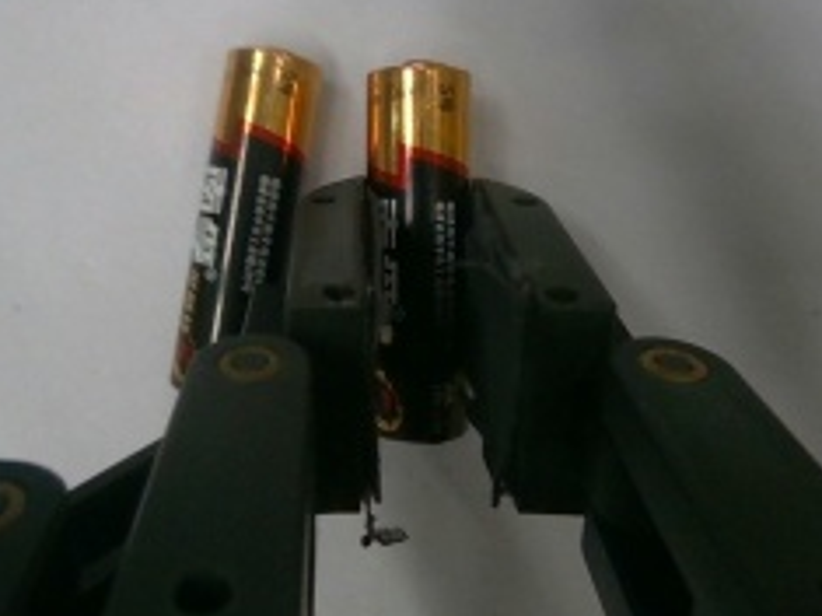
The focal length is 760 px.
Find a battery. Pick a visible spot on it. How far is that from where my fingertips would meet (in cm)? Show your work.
Where the fingertips would meet: at (401, 250), depth ≈ 11.2 cm
Battery: at (421, 89), depth ≈ 9.0 cm
Ahead = object depth - fingertip depth = 9.0 - 11.2 = -2.2 cm
Right of the fingertips ≈ 0.1 cm
Down from the fingertips ≈ -2.0 cm
Total distance = sqrt(ahead^2 + right^2 + down^2) = sqrt((-2.2)^2 + 0.1^2 + (-2.0)^2) = 3.0 cm
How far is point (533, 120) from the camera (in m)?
0.120
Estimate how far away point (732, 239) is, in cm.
11.8
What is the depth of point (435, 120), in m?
0.090
